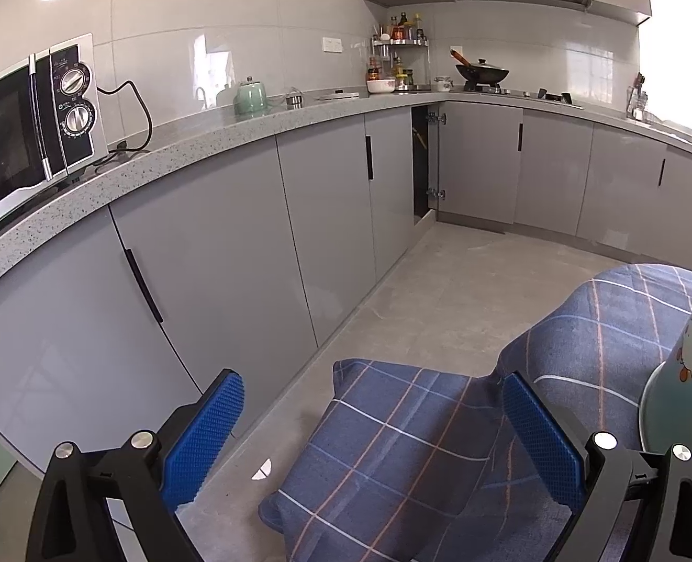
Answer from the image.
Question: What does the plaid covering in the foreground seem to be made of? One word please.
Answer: Fabric

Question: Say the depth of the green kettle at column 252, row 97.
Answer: 104.4cm or so.

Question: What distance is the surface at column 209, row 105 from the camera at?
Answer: It's roughly 101.2cm from the lens.

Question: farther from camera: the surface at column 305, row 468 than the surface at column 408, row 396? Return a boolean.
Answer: false

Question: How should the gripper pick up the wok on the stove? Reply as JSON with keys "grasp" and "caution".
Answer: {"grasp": "close firmly on the long handle and keep the pan level", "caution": "treat it as hot and don't touch the metal body"}

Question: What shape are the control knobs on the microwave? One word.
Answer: Round

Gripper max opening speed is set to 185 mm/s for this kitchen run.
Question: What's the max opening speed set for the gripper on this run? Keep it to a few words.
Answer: 185 mm/s

